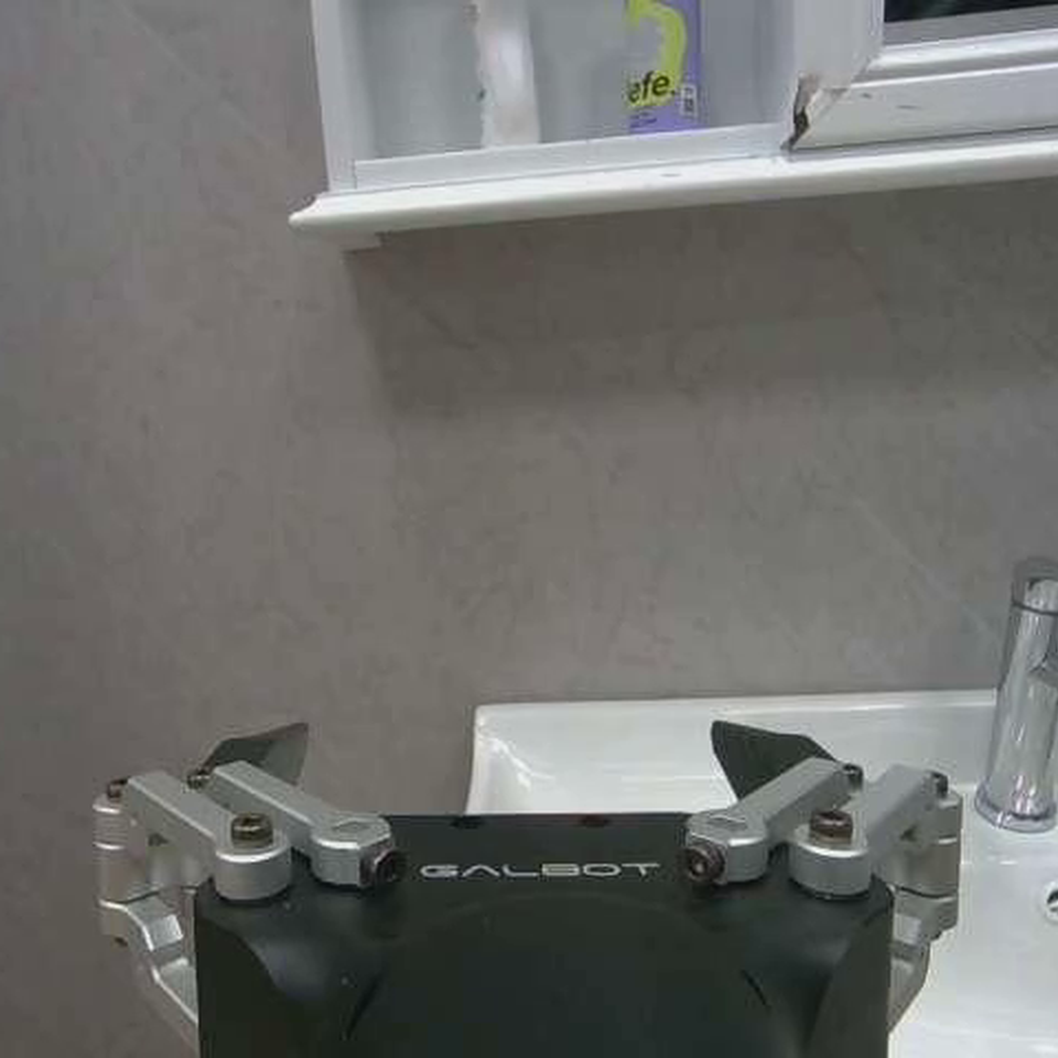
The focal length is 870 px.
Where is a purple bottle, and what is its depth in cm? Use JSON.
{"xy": [666, 45], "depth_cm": 51.5}
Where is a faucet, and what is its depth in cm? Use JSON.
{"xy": [1039, 673], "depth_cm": 57.6}
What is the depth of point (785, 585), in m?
0.675
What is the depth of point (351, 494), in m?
0.693
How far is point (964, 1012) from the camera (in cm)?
57.5
